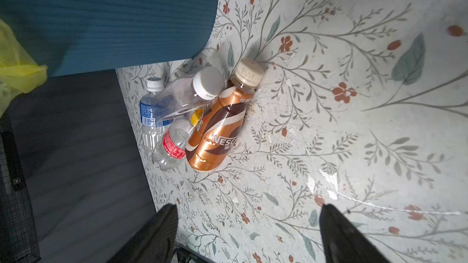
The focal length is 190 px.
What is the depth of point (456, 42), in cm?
11.9
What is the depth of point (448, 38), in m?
0.121
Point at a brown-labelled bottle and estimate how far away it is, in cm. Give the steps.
Pixel: (216, 132)
Edge pixels: (196, 170), (253, 60)
Size in the image = sqrt((253 - 196)**2 + (170 - 60)**2) = 124 px
True size ~ 16.1 cm
Distance from the camera = focal length * true size / size in the image = 190 * 16.1 / 124 = 24.7 cm
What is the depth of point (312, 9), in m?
0.177
